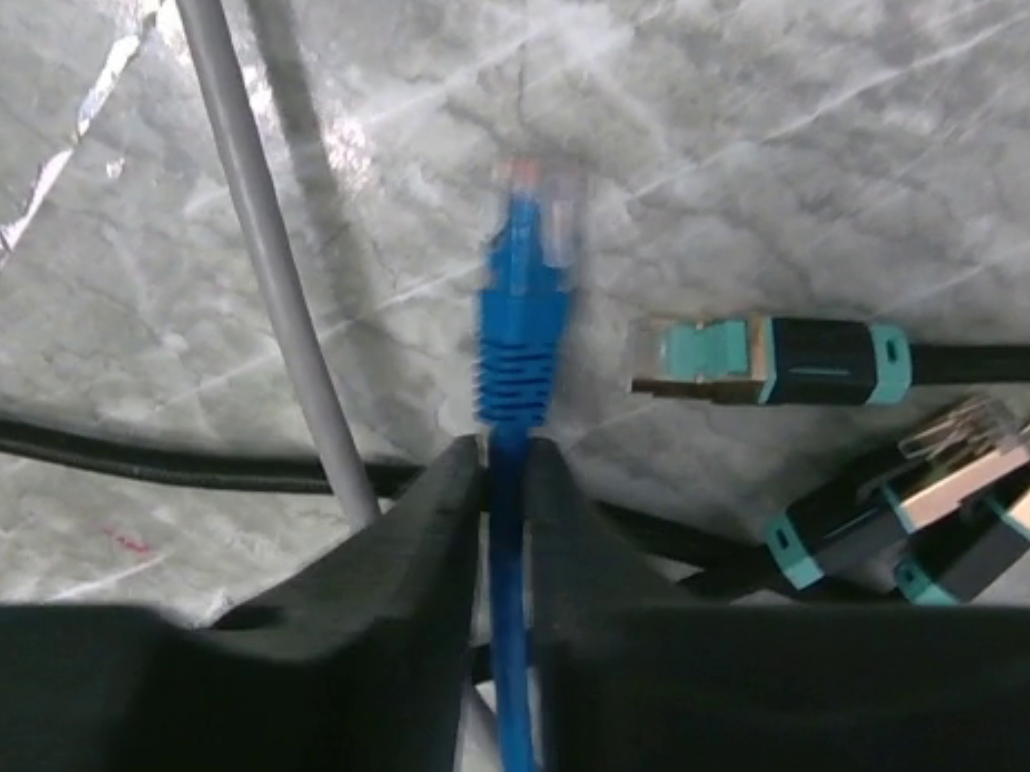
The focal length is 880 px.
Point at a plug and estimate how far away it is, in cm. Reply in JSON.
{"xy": [726, 361], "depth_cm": 13.6}
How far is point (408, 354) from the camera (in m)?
0.15
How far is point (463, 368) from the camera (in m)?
0.15
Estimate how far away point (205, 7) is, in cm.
12.8
